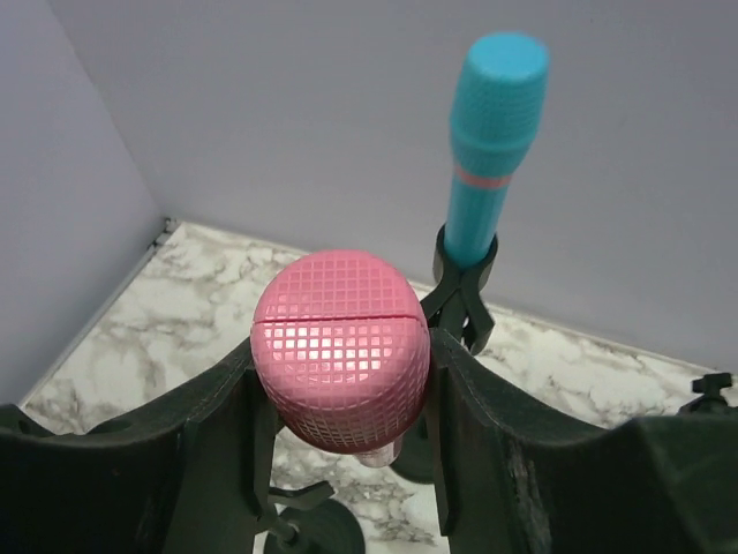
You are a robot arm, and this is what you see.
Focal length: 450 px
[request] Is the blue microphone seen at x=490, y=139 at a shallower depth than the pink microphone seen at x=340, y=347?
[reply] no
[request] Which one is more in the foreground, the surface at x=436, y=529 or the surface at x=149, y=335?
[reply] the surface at x=436, y=529
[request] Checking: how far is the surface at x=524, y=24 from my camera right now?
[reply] around 384 millimeters
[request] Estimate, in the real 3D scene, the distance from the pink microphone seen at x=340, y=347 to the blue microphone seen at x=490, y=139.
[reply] around 163 millimeters
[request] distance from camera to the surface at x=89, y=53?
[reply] around 580 millimeters
